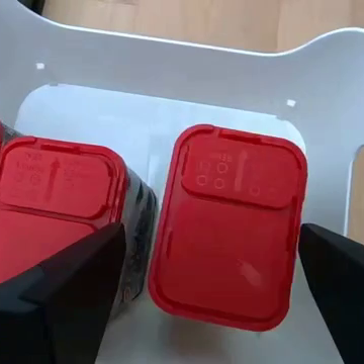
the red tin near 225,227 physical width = 45 mm
